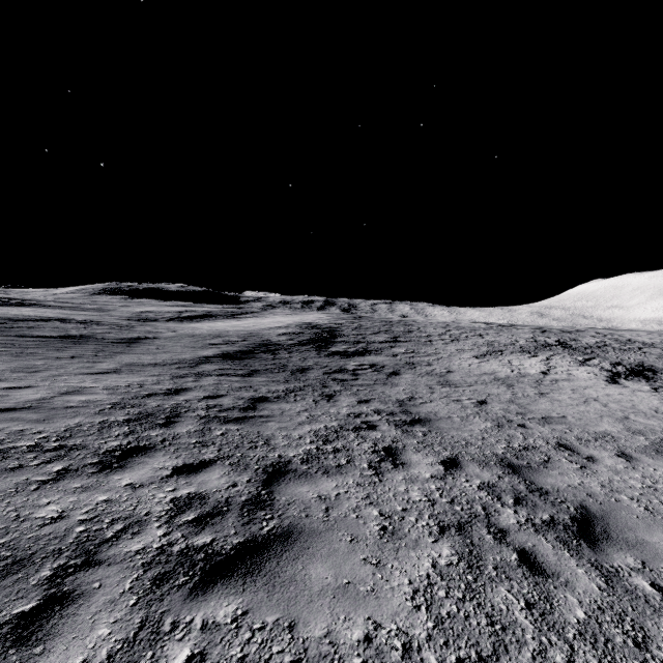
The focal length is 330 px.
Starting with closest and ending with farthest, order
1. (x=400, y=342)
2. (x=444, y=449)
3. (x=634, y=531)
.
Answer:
1. (x=634, y=531)
2. (x=444, y=449)
3. (x=400, y=342)

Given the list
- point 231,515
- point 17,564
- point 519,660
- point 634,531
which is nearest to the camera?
point 519,660

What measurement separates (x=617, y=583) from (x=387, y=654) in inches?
100

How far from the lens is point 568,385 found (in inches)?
567

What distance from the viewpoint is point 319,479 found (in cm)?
464

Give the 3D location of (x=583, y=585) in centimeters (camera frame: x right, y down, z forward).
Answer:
(234, 236, 308)

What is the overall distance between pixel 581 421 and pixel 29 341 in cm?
1971

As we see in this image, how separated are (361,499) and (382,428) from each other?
10.5 feet

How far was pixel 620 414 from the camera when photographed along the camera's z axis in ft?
33.5

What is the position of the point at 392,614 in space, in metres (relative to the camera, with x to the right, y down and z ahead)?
(0.46, 2.17, 2.54)

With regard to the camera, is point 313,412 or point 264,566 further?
point 313,412

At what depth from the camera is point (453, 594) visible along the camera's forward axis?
281cm

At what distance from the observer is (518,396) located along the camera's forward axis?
1193 cm

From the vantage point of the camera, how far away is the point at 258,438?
5.94 metres

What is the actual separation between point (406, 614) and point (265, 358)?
44.2 ft

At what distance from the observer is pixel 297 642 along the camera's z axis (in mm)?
2230

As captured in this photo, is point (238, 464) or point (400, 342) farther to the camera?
point (400, 342)

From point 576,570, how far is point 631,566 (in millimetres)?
711

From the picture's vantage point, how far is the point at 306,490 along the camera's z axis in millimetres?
4285

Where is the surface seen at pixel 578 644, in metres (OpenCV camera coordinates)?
(1.83, 2.32, 2.46)

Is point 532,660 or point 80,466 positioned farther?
point 80,466

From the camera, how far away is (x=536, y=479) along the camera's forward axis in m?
5.41

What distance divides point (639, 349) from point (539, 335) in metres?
7.94
